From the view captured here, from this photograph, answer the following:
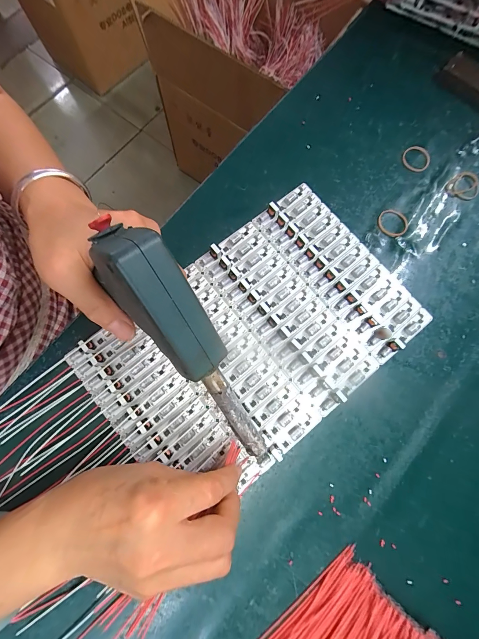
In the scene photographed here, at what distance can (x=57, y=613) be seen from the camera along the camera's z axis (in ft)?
0.724

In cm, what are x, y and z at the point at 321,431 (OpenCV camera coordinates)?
(7.4, 10.2, 25.4)

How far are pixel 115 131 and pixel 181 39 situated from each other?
754 mm

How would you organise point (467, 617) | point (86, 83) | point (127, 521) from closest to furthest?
point (127, 521)
point (467, 617)
point (86, 83)

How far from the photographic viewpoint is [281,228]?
0.956 feet

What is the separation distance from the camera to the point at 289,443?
0.824 ft

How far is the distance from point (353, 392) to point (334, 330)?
60mm

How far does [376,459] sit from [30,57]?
1977 mm

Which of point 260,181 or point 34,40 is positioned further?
point 34,40

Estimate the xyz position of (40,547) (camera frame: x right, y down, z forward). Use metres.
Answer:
(-0.120, 0.138, 0.170)

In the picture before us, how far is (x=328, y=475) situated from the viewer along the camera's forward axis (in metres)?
0.247

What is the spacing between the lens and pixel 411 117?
0.326 metres

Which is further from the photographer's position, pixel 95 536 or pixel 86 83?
pixel 86 83

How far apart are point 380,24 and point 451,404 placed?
1.514ft

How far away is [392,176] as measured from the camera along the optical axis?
31.3 centimetres

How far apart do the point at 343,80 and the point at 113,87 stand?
48.94 inches

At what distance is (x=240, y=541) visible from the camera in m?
0.237

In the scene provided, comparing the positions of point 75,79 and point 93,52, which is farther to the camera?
point 75,79

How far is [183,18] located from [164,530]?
3.688 ft

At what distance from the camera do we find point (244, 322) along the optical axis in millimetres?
274

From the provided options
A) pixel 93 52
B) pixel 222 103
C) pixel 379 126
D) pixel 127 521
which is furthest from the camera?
pixel 93 52

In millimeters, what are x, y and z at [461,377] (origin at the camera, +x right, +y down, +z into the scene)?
(212, 55, 268)

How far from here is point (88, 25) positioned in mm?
983
